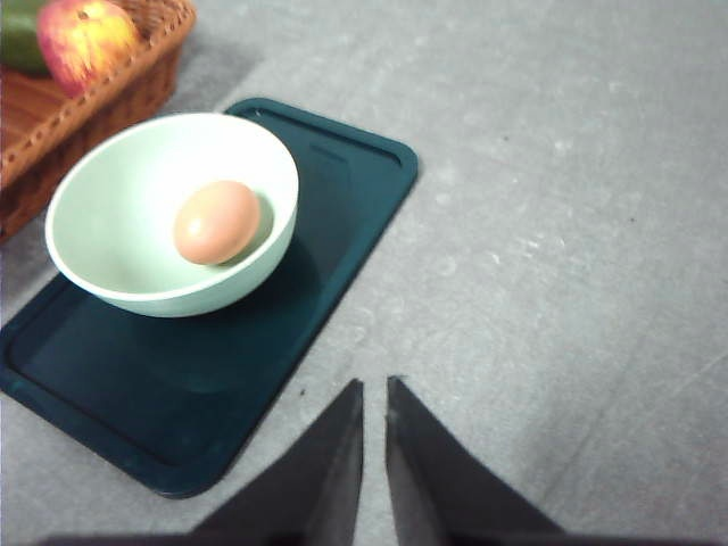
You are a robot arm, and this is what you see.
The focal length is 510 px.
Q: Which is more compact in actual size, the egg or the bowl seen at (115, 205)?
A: the egg
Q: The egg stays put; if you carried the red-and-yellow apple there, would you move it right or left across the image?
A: right
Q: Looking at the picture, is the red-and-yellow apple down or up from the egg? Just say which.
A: up
